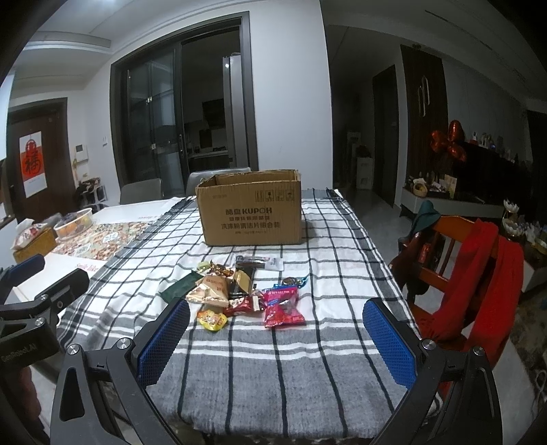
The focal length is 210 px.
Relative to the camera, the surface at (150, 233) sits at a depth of 61 centimetres.
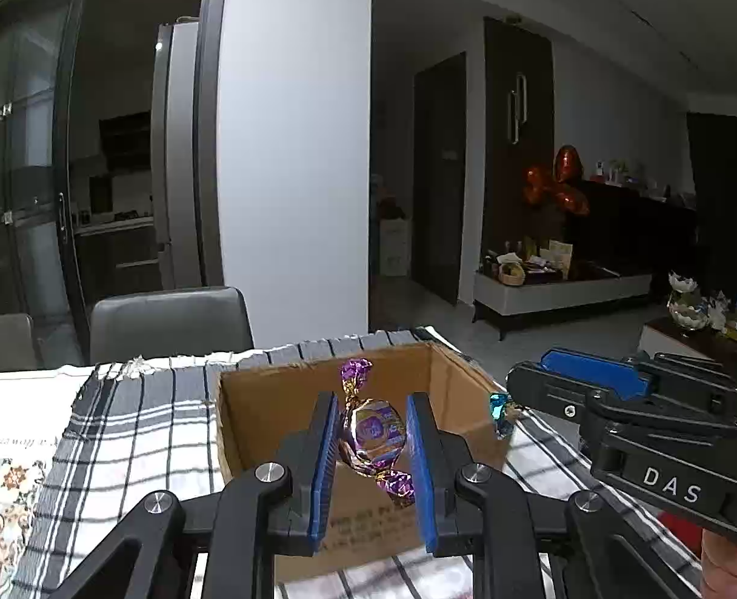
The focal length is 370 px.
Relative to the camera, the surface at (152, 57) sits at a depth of 249 centimetres.
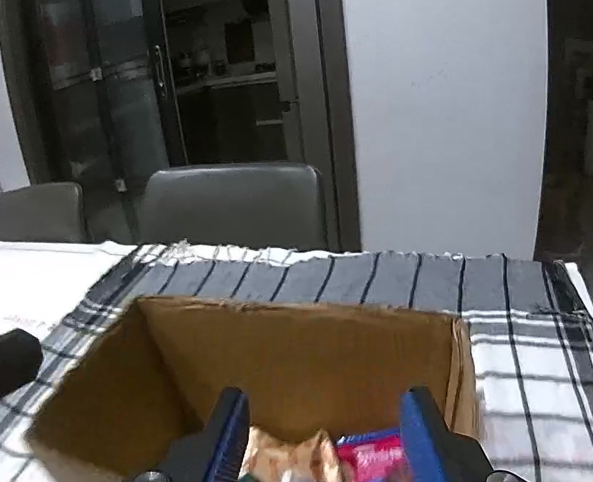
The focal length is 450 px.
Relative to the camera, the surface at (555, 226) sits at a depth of 172 centimetres.
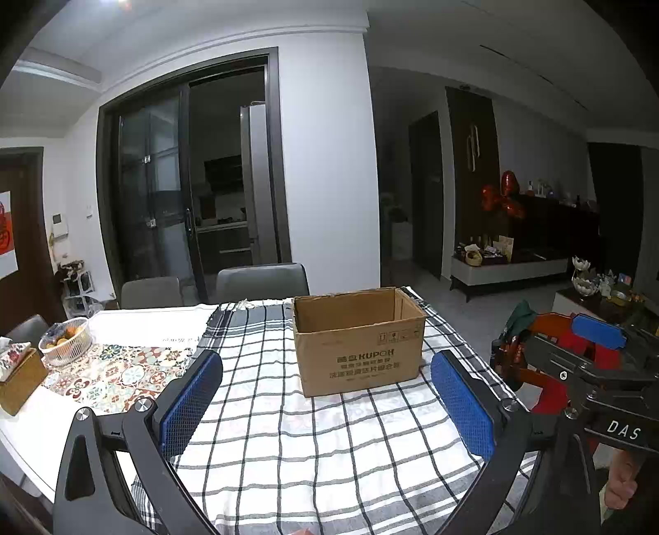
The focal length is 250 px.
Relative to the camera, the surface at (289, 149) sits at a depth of 142 centimetres.
